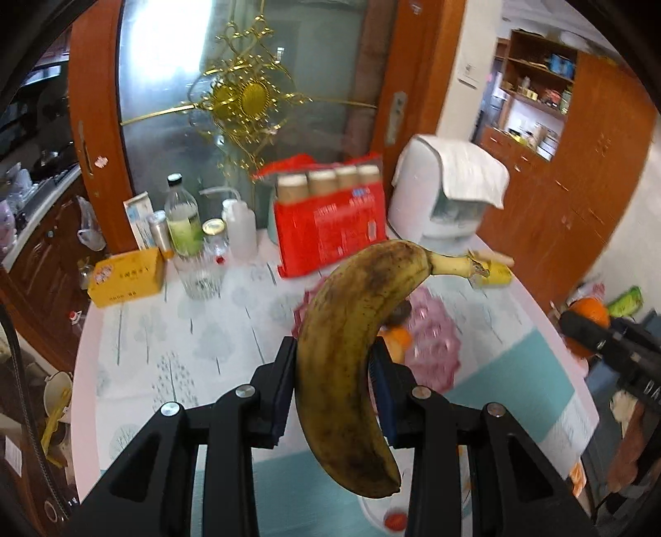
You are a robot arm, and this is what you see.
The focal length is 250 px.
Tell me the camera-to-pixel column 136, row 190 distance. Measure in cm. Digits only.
44
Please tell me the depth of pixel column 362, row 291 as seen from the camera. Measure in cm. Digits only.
11
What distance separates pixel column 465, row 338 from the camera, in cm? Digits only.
47
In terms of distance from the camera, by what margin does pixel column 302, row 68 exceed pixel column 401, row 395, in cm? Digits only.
33
